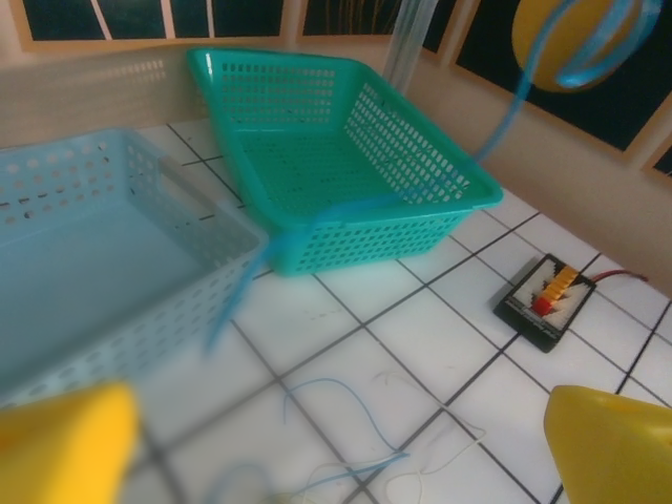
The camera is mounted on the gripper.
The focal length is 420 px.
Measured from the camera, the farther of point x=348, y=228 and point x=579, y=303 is point x=579, y=303.
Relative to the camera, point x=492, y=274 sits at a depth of 49 centimetres.
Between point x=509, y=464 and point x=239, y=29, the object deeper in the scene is point x=239, y=29.
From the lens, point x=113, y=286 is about 36 centimetres away.
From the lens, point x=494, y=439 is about 34 centimetres away.
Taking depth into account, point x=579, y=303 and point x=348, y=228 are 30 centimetres apart.
